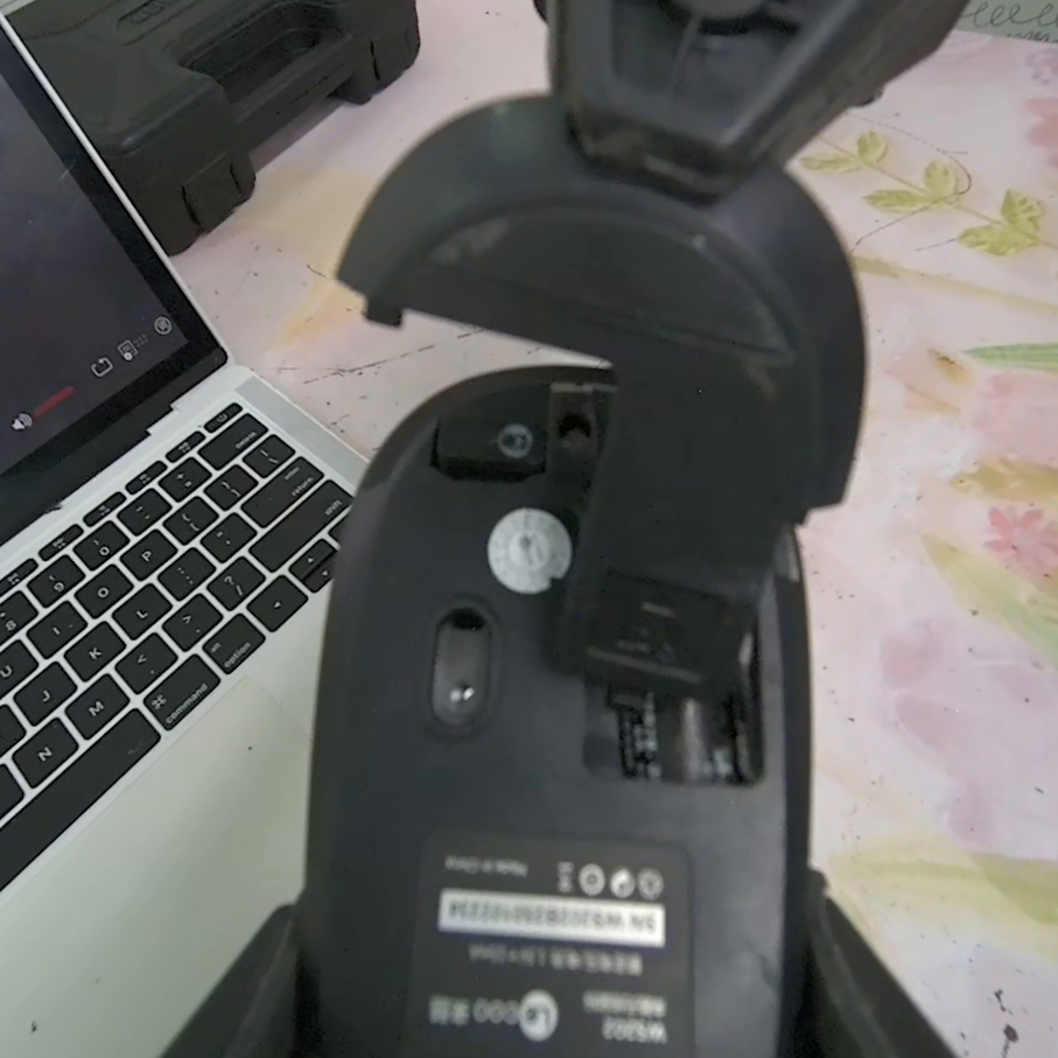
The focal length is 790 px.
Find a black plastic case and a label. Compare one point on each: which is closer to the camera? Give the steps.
Black plastic case: at (240, 20), depth ≈ 43.9 cm
Label: at (552, 924), depth ≈ 7.9 cm
Depths: 7.9 < 43.9
Answer: label
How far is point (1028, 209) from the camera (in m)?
0.388
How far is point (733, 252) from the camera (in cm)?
6.8
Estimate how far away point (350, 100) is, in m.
0.496
